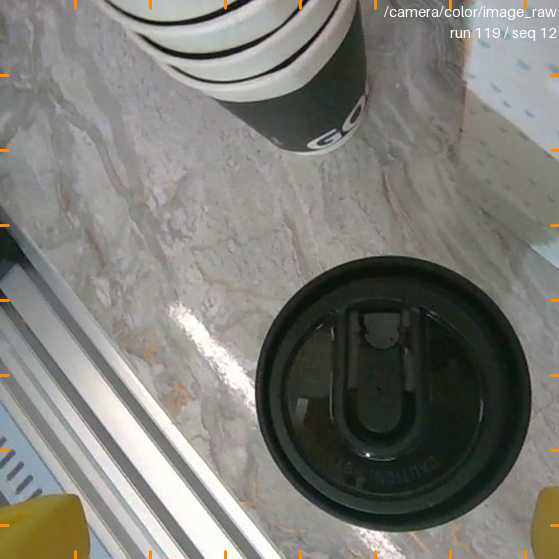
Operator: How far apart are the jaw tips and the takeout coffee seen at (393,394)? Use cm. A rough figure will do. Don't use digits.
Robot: seven centimetres
